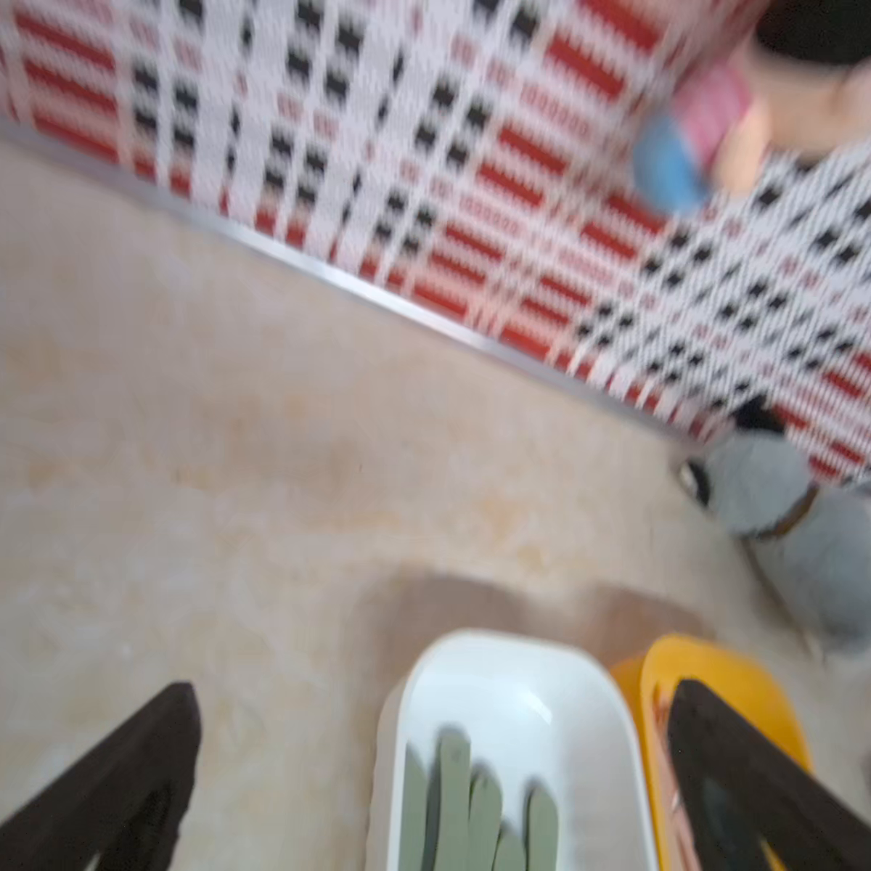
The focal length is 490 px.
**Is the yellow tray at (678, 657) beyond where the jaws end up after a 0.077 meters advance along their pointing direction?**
Yes

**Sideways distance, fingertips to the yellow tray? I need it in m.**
right by 0.187

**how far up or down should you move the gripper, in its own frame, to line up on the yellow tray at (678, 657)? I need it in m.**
down by 0.219

